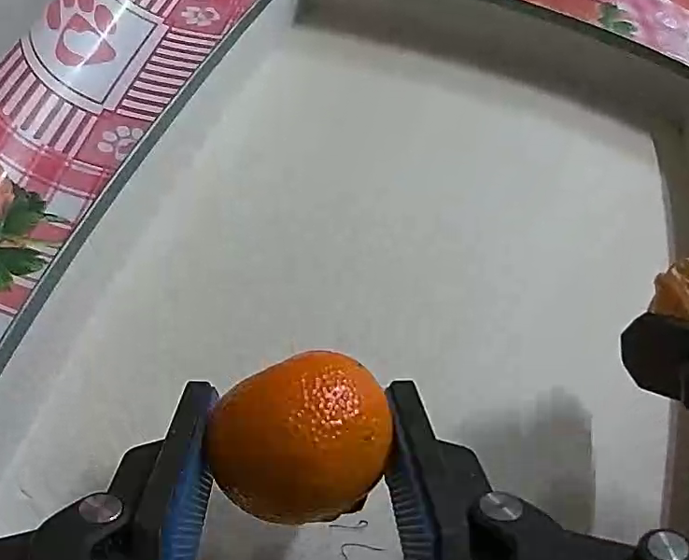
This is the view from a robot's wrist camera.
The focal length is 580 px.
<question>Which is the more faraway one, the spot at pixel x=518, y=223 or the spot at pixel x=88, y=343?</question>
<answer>The spot at pixel x=518, y=223.</answer>
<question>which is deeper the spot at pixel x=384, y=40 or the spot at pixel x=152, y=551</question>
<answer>The spot at pixel x=384, y=40.</answer>
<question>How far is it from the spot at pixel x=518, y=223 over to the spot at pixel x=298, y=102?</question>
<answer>9.8cm.</answer>
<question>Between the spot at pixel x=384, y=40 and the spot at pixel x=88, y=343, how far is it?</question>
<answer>18.6cm.</answer>
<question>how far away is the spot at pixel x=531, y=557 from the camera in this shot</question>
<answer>6.8cm.</answer>
